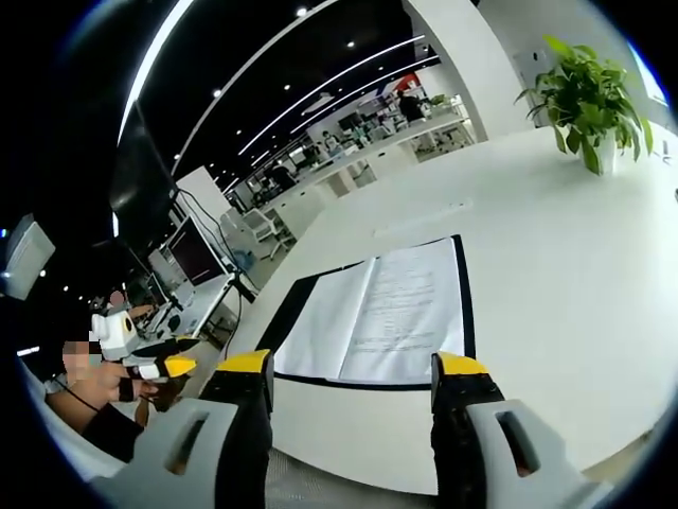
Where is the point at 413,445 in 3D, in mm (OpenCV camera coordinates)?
(75, 213, 181)

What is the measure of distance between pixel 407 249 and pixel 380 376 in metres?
0.291

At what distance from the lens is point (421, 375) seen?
0.796 ft

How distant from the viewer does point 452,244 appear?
1.378ft

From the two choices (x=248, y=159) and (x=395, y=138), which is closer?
(x=395, y=138)

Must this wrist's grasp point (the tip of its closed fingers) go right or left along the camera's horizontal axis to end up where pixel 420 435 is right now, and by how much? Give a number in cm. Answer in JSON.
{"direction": "right", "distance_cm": 7.9}

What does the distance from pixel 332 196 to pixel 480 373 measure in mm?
3116

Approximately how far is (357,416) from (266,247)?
352.9 cm

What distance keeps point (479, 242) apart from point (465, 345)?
226mm

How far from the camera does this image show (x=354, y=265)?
0.577 m

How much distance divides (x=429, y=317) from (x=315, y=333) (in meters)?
0.233

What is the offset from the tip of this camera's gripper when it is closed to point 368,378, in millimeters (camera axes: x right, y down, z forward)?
(24, 106, 159)

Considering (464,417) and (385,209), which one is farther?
(385,209)

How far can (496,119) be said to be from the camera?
5.977ft

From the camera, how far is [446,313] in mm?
301

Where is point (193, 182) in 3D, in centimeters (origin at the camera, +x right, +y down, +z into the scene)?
(-325.7, -160.8, 368.6)

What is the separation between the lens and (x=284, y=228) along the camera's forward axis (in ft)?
11.225

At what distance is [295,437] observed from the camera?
257 mm

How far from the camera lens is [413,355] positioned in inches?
10.81

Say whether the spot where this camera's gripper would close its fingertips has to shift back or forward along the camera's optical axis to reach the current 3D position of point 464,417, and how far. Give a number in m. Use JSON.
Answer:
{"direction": "back", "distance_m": 0.055}

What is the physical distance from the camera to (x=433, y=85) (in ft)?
15.352

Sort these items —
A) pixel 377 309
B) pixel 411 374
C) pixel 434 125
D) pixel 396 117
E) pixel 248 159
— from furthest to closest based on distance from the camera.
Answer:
pixel 248 159
pixel 396 117
pixel 434 125
pixel 377 309
pixel 411 374

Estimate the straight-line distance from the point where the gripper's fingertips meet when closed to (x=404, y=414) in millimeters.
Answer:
175

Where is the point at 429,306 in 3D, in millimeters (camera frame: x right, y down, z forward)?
(128, 75, 329)

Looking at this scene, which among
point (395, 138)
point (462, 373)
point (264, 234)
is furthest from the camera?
point (264, 234)

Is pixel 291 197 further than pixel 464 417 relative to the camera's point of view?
Yes

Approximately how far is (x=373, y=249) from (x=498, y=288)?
1.162ft
